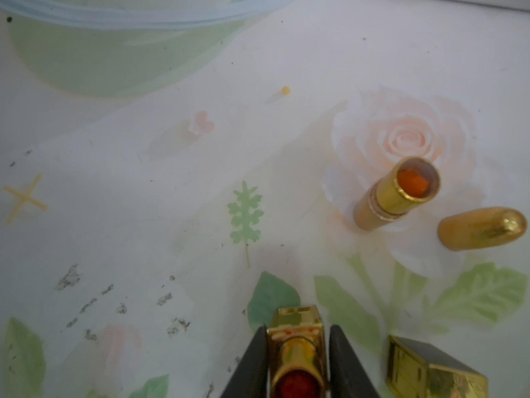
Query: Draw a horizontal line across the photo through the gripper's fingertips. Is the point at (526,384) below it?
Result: Yes.
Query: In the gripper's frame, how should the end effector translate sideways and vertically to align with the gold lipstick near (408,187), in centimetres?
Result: Aligning the claw with the gold lipstick near (408,187) in the end effector's frame takes 3.9 cm right and 5.8 cm up.
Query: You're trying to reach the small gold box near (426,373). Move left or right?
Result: Right.
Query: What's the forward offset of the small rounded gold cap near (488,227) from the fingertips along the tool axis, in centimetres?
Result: About 2.7 cm along the axis.
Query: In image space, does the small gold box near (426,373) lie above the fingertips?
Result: No.
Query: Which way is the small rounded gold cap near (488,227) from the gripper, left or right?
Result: For the small rounded gold cap near (488,227), it's right.
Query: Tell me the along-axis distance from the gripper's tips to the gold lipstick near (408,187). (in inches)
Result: Something like 0.5 in.
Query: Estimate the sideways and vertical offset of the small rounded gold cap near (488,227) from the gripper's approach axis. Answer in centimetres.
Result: The in-plane displacement from the gripper axis to the small rounded gold cap near (488,227) amounts to 8.7 cm right and 3.4 cm up.
